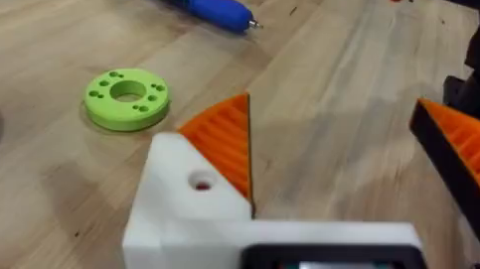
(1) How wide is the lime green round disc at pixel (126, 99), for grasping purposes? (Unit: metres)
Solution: Around 0.084 m, I'd say.
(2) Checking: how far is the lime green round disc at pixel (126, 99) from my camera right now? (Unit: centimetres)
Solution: The lime green round disc at pixel (126, 99) sits about 40.9 cm away.
